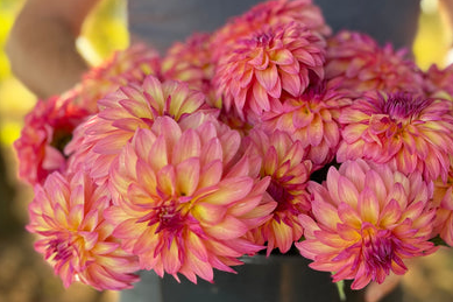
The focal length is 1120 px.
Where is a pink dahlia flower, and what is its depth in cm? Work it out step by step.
Position in the image: (188, 198)
Edges: (132, 139), (241, 257)
Size in the image = √((241 − 132)² + (257 − 139)²) = 161 px
Real size ≈ 14.7 cm
Distance from the camera = focal length × real size / size in the image = 1120 × 14.7 / 161 = 102.3 cm
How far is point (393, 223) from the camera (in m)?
1.050
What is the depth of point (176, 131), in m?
1.029
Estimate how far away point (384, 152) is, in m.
1.068
